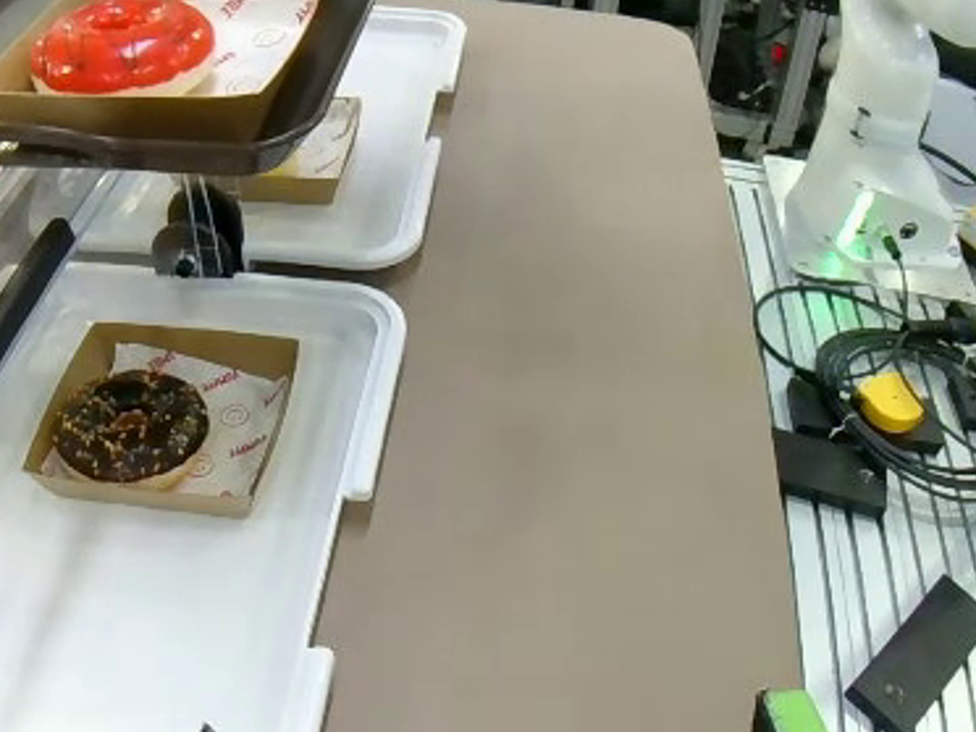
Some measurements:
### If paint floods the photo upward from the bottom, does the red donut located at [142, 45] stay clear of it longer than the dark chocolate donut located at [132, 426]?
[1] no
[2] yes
2

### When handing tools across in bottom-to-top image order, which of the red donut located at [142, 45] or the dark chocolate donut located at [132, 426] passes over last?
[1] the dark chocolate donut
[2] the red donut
2

